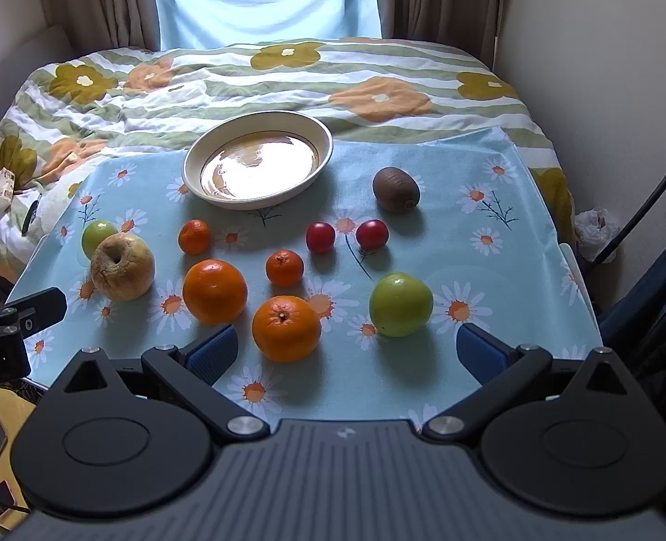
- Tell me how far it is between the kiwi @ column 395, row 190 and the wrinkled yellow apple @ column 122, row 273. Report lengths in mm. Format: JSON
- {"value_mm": 298}
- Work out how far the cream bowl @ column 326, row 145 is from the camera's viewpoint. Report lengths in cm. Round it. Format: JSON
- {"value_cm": 42}
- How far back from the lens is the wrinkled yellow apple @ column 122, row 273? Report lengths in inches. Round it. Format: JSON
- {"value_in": 11}
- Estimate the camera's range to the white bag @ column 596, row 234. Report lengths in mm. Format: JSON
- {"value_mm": 675}
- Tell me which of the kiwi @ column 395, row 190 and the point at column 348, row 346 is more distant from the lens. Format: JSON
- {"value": "kiwi @ column 395, row 190"}
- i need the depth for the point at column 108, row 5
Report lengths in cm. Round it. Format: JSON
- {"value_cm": 96}
